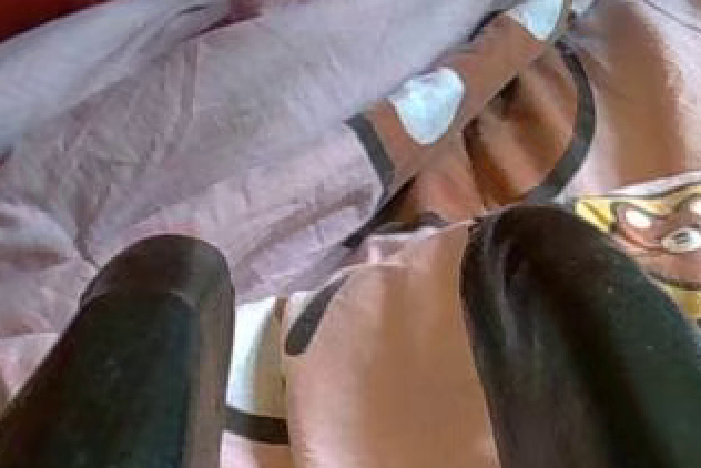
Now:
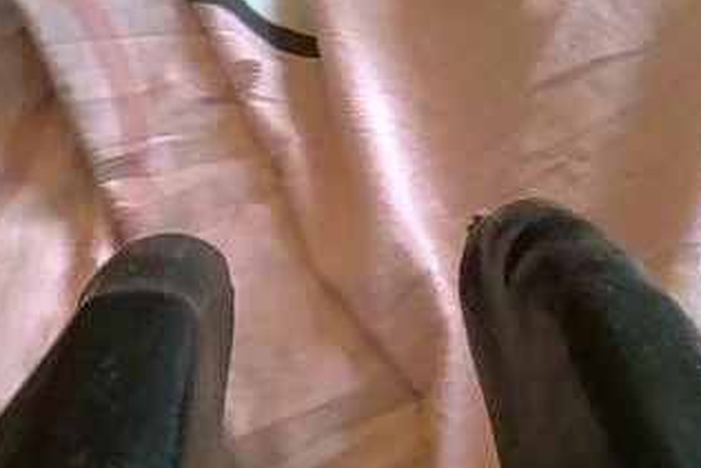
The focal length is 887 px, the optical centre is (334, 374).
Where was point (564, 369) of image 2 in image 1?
on the gripper
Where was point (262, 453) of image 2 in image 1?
out of view
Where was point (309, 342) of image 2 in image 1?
out of view
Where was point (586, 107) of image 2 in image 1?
out of view
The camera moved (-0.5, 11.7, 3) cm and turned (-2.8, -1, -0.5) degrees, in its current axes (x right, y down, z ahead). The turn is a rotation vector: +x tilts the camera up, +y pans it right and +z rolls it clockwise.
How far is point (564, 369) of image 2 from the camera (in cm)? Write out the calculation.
Same point in image 1: it moves with the camera, so can't triangulate
Depth by eye ≈ 7.1 cm
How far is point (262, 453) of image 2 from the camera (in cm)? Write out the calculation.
Same point in image 1: out of view, so can't triangulate
Depth by eye ≈ 26.8 cm
